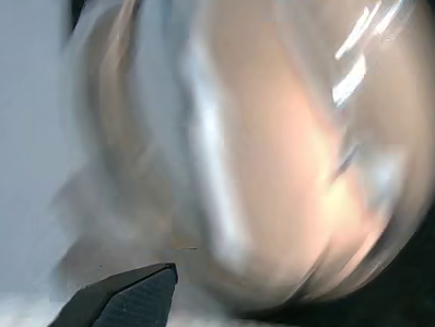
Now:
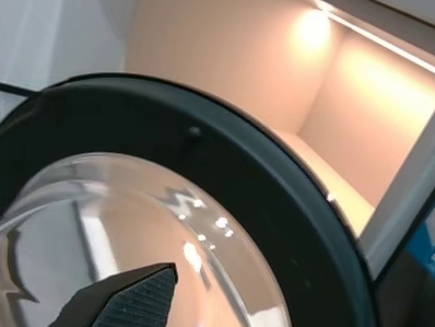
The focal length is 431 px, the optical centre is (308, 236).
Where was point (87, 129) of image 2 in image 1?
out of view
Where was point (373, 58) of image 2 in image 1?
out of view
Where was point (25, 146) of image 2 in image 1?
out of view
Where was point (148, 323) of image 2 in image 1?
on the gripper
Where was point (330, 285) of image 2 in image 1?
out of view
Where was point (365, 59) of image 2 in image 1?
out of view
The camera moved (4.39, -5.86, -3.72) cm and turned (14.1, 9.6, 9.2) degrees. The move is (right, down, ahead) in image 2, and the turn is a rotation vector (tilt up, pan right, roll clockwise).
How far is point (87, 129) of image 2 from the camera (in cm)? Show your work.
Same point in image 1: out of view, so can't triangulate
Depth ≈ 30.5 cm
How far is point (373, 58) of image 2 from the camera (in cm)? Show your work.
Same point in image 1: out of view, so can't triangulate
Depth ≈ 102.9 cm
